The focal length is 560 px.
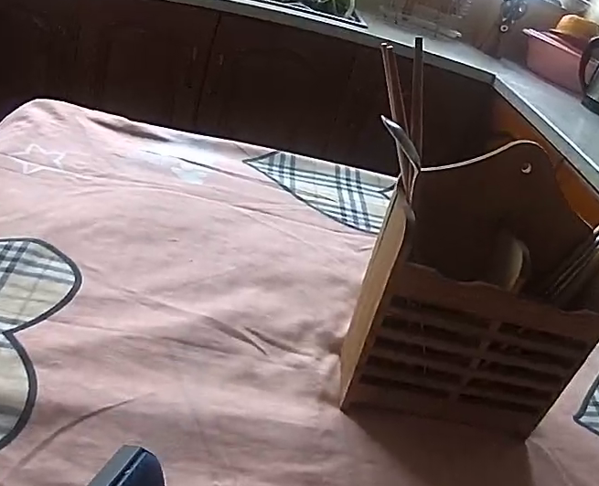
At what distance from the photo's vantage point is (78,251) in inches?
16.31

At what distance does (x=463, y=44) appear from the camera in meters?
1.676

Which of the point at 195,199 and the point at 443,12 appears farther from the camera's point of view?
the point at 443,12

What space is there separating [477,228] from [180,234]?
24.8 centimetres

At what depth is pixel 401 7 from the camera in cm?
163.9

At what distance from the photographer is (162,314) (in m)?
0.381

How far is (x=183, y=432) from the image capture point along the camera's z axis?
11.87 inches

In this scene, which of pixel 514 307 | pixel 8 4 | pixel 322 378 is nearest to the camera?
pixel 514 307

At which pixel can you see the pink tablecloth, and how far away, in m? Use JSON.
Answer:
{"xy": [194, 292], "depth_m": 0.409}

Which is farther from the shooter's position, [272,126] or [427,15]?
[427,15]

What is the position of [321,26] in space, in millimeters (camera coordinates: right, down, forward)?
(40, -525, 1298)

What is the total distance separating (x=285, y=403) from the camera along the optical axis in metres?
0.342

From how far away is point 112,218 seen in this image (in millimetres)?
464

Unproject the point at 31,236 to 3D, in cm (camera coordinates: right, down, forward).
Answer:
(-21.4, -0.9, 41.4)

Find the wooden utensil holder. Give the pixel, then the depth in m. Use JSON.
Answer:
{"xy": [479, 320], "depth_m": 0.310}

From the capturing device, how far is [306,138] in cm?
145.9

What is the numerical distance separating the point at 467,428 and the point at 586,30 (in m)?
1.701

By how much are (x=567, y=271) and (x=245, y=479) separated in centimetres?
24.1

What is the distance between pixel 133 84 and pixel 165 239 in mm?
1045
